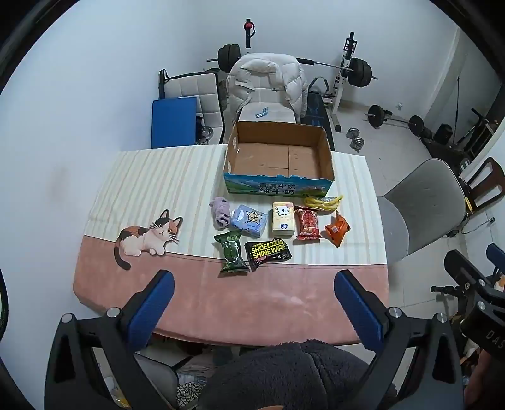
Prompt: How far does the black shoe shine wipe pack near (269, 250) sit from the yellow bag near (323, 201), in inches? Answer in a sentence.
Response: Measured point to point, the yellow bag near (323, 201) and the black shoe shine wipe pack near (269, 250) are 9 inches apart.

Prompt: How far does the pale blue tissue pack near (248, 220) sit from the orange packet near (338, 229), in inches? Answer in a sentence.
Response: Measured point to point, the orange packet near (338, 229) and the pale blue tissue pack near (248, 220) are 11 inches apart.

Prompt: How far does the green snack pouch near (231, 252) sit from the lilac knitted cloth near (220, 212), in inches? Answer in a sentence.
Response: Measured point to point, the lilac knitted cloth near (220, 212) and the green snack pouch near (231, 252) are 5 inches apart.

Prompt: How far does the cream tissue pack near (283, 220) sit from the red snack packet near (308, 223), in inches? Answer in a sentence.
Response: Measured point to point, the red snack packet near (308, 223) and the cream tissue pack near (283, 220) are 3 inches apart.

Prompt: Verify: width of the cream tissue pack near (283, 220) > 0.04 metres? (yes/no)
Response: Yes

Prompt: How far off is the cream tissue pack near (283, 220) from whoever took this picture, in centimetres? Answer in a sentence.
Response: The cream tissue pack near (283, 220) has a depth from the camera of 56 centimetres.

